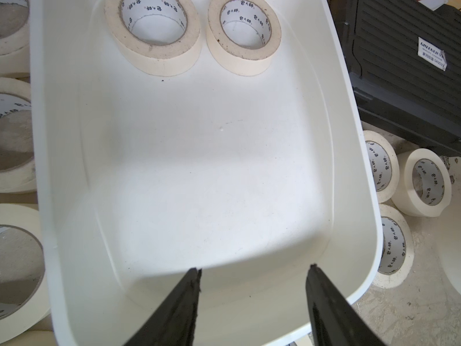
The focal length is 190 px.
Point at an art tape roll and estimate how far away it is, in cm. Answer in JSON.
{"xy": [245, 34], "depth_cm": 33.1}
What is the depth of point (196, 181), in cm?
27.0
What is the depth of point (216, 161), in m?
0.282
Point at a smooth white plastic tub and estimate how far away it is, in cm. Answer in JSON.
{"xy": [208, 168], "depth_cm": 27.7}
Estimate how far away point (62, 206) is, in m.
0.160
